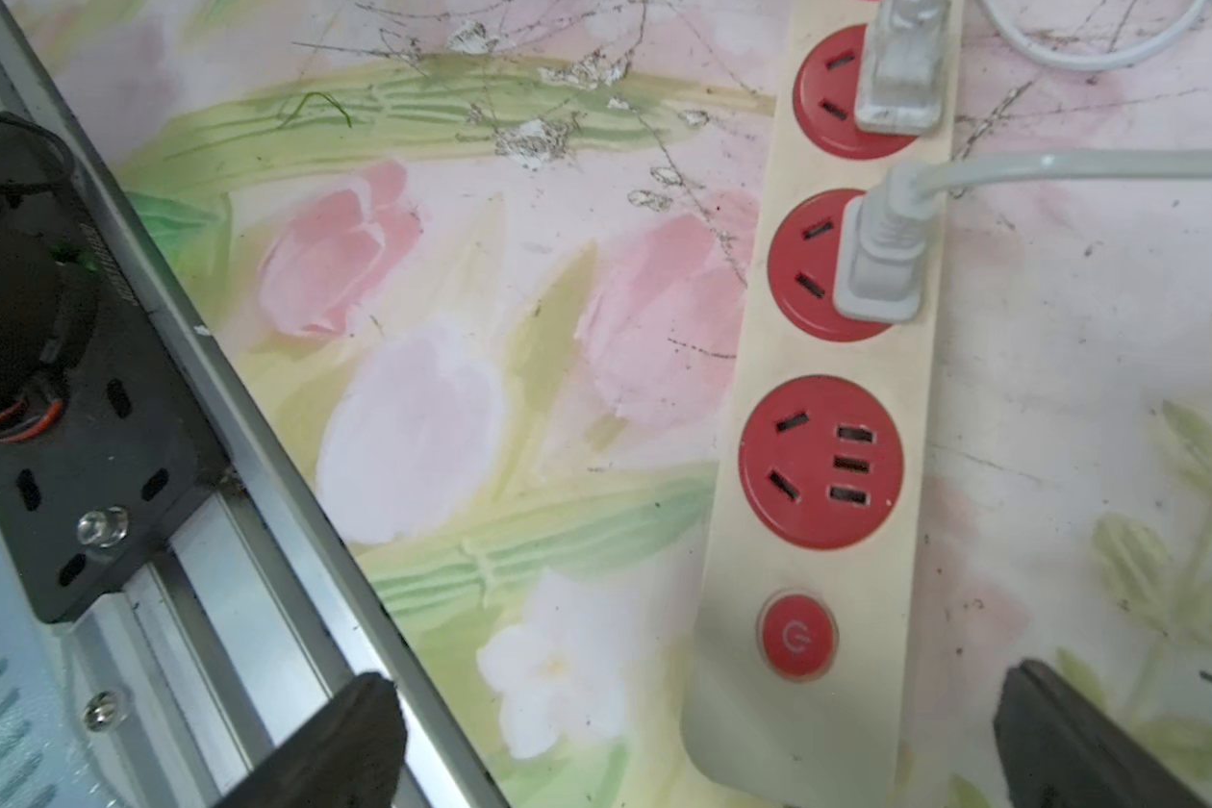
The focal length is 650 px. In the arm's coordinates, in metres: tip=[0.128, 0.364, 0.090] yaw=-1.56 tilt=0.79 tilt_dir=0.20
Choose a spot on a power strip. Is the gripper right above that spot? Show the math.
Power strip: at (787, 725)
Going straight down, the gripper lands at: (738, 653)
Error right in the picture ~ 0.010 m
Error up in the picture ~ -0.013 m
Picture right, in the arm's axes = (cos(yaw), sin(yaw)) = (cos(-1.56), sin(-1.56)) = (0.011, -1.000)
Picture up, in the arm's axes = (-sin(yaw), cos(yaw)) = (1.000, 0.011)
Move = error right * picture right + error up * picture up = 0.010 * (0.011, -1.000) + (-0.013) * (1.000, 0.011) = (-0.013, -0.010) m
New position = tip + move = (0.128, 0.364) + (-0.013, -0.010) = (0.115, 0.354) m
Distance to move = sqrt((-0.013)**2 + (-0.010)**2) = 0.016 m
Lined up (within 0.02 m)? 0.016 < 0.02, so yes
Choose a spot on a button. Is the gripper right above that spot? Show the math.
Button: at (798, 638)
Going straight down, the gripper lands at: (738, 653)
Error right in the picture ~ 0.013 m
Error up in the picture ~ 0.003 m
Picture right, in the arm's axes = (cos(yaw), sin(yaw)) = (cos(-1.56), sin(-1.56)) = (0.011, -1.000)
Picture up, in the arm's axes = (-sin(yaw), cos(yaw)) = (1.000, 0.011)
Move = error right * picture right + error up * picture up = 0.013 * (0.011, -1.000) + 0.003 * (1.000, 0.011) = (0.003, -0.013) m
New position = tip + move = (0.128, 0.364) + (0.003, -0.013) = (0.131, 0.351) m
Distance to move = sqrt(0.003**2 + (-0.013)**2) = 0.013 m
Lined up (within 0.02 m)? 0.013 < 0.02, so yes
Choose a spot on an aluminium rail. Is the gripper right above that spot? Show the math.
Aluminium rail: at (277, 568)
Going straight down, the gripper lands at: (738, 653)
Error right in the picture ~ -0.150 m
Error up in the picture ~ 0.014 m
Picture right, in the arm's axes = (cos(yaw), sin(yaw)) = (cos(-1.56), sin(-1.56)) = (0.011, -1.000)
Picture up, in the arm's axes = (-sin(yaw), cos(yaw)) = (1.000, 0.011)
Move = error right * picture right + error up * picture up = -0.150 * (0.011, -1.000) + 0.014 * (1.000, 0.011) = (0.012, 0.150) m
New position = tip + move = (0.128, 0.364) + (0.012, 0.150) = (0.140, 0.514) m
Distance to move = sqrt(0.012**2 + 0.150**2) = 0.150 m
Lined up (within 0.02 m)? 0.150 >= 0.02, so no
